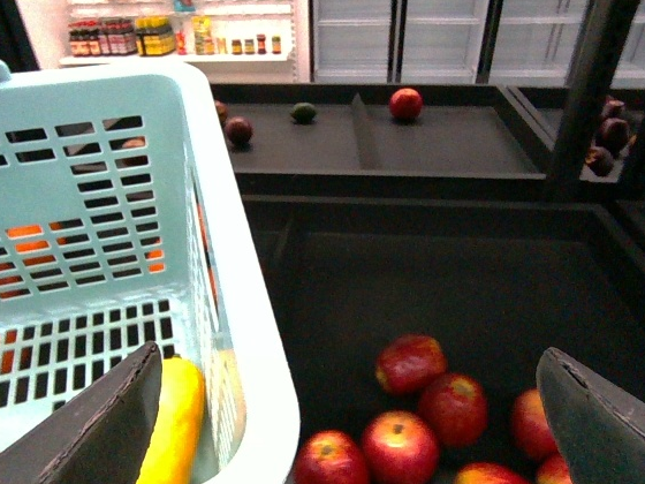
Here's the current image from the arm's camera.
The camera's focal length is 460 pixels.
Relative to the camera, the apple at pixel x=401, y=447 sits at a depth of 46.5 centimetres.
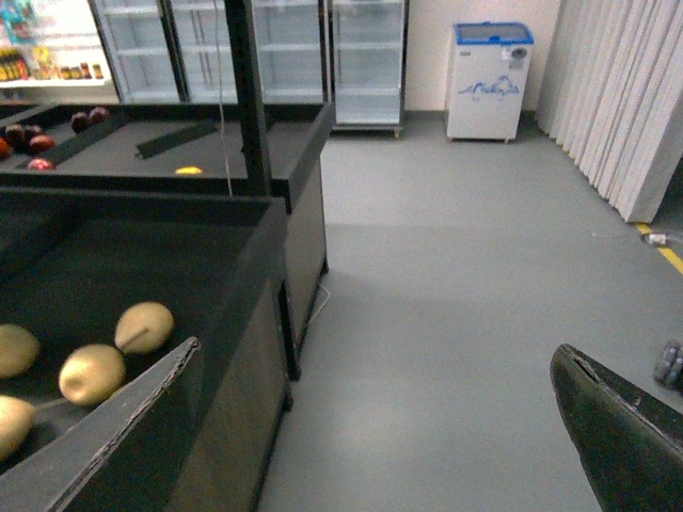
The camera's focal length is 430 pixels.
Relative to the camera, the spot at x=630, y=422 sits at a depth of 7.6 centimetres.
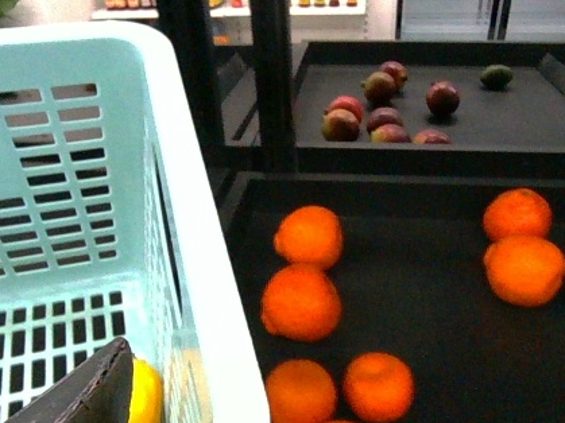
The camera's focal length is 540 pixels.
Relative to the camera, the spot at x=69, y=313 sits at a depth of 39.6 centimetres.
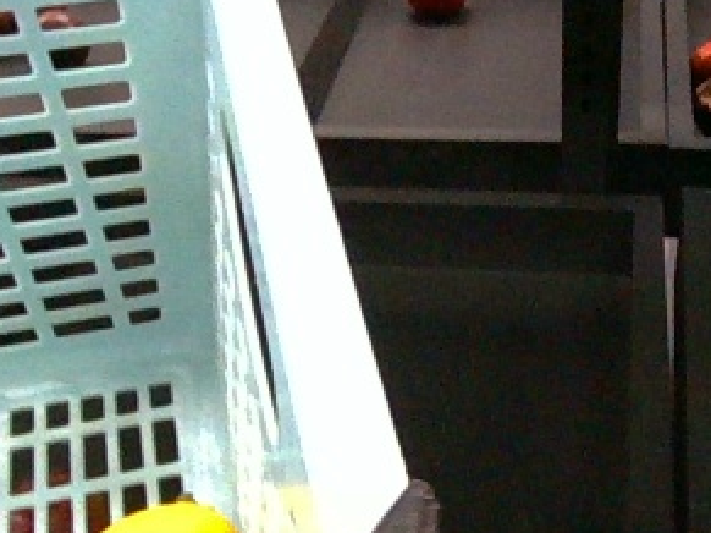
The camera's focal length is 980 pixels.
Relative to the camera, the spot at x=621, y=177 sits at a depth of 89.3 centimetres.
